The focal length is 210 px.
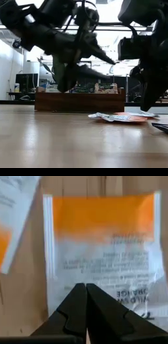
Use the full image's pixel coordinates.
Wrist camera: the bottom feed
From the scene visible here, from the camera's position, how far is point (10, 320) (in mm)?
119

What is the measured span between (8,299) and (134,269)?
72 millimetres

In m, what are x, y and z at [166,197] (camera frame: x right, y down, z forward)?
(0.046, -0.035, 0.123)

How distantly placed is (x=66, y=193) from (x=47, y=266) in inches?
1.67

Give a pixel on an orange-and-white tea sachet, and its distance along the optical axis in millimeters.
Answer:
[107,254], 118 millimeters

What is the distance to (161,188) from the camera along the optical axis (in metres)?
0.122

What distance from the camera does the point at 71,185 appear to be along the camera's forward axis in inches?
4.65

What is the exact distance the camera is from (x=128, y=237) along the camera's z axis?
0.119 meters

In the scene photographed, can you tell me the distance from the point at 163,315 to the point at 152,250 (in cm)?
3.8

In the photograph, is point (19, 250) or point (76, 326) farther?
point (19, 250)

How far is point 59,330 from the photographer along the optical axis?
2.42 inches

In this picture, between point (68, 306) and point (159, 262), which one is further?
point (159, 262)

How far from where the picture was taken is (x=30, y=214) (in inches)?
4.59

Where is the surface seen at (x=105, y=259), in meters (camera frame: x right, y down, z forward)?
(0.011, -0.001, 0.118)

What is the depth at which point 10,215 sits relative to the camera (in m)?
0.113

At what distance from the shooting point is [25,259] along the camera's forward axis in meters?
0.118
